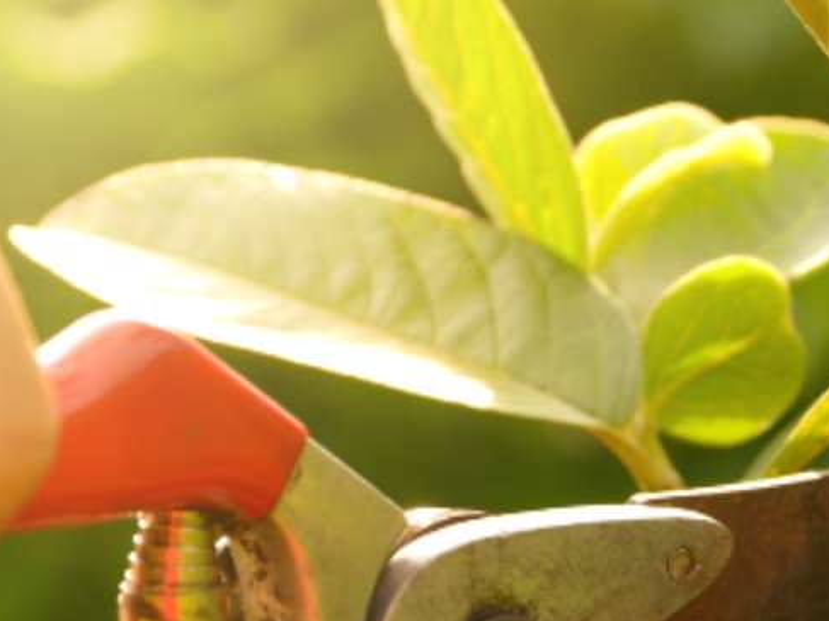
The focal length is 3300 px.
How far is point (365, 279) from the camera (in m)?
0.387
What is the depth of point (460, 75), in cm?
39.2
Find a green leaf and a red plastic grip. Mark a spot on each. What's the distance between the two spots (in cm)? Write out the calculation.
Green leaf: pixel (349, 286), depth ≈ 38.6 cm
Red plastic grip: pixel (157, 427), depth ≈ 36.3 cm
Difference in the image plane ≈ 2.6 cm
Depth difference = 38.6 - 36.3 = 2.3 cm
Straight-line distance = √(difference in the image plane² + depth difference²) = √(2.6² + 2.3²) = 3.5 cm
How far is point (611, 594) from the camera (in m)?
0.392
